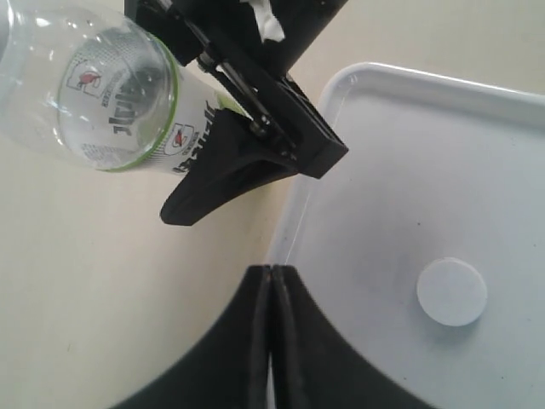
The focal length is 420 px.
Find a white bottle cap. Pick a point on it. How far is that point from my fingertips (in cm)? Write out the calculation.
Where the fingertips would meet: at (276, 297), depth ≈ 12.0 cm
White bottle cap: at (451, 292), depth ≈ 26.5 cm
Ahead = object depth - fingertip depth = 26.5 - 12.0 = 14.5 cm
Right of the fingertips ≈ 11.2 cm
Down from the fingertips ≈ 3.5 cm
Straight-line distance = √(ahead² + right² + down²) = √(14.5² + 11.2² + 3.5²) = 18.7 cm
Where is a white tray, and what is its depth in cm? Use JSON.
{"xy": [383, 170], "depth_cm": 29.0}
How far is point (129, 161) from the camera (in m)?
0.16
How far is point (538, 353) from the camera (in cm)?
24.9
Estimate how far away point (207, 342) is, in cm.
7.8
